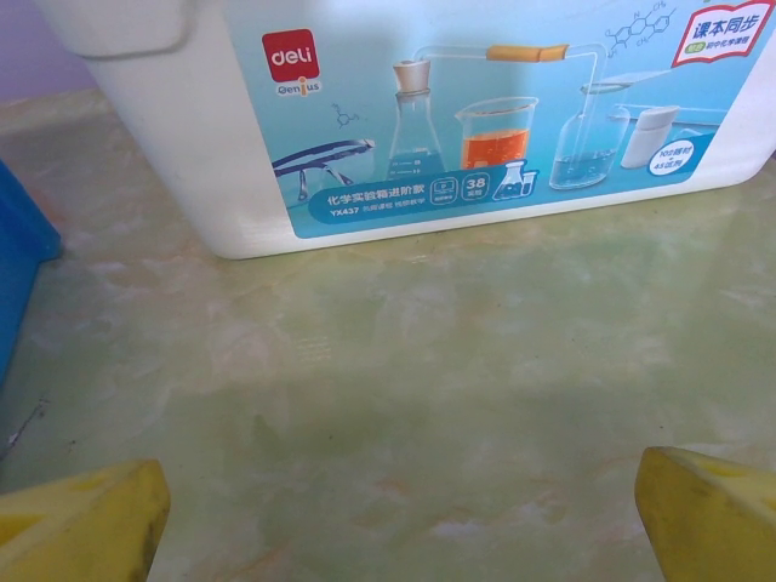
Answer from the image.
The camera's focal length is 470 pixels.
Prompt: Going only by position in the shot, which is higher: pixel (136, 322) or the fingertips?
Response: pixel (136, 322)

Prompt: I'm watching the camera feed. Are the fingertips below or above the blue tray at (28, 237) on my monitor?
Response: below

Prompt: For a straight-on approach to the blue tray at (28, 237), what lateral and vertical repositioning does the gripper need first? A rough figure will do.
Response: 18 cm to the left and 0 cm up

